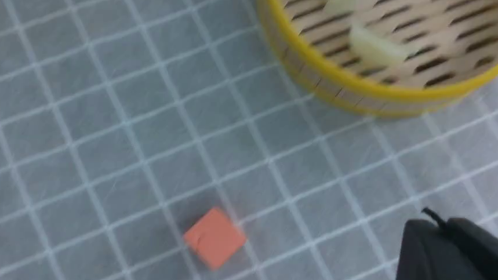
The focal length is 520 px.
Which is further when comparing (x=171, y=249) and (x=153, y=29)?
(x=153, y=29)

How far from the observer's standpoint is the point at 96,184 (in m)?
0.434

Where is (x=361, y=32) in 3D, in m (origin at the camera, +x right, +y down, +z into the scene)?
(0.098, -0.094, 0.456)

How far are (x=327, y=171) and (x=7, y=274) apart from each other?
10.74 inches

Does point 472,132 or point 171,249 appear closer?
point 171,249

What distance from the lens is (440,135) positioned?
1.553 feet

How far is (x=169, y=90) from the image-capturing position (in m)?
0.460

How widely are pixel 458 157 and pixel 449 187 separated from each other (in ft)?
0.095

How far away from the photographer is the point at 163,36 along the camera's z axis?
47.1cm

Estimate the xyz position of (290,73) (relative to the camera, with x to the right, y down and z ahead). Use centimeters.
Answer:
(3.7, -5.9, 46.5)

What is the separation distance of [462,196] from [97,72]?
0.335 metres

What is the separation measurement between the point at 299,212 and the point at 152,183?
4.98 inches

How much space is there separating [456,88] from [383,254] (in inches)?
5.77

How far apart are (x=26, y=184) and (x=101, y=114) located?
8.3 centimetres

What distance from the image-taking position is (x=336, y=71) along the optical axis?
405mm

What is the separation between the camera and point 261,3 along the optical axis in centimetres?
45.2

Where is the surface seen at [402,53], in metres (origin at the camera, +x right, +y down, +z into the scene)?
(0.133, -0.075, 0.455)

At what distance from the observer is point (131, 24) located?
471mm

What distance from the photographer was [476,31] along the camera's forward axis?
46.7 centimetres

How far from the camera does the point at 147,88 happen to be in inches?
18.05
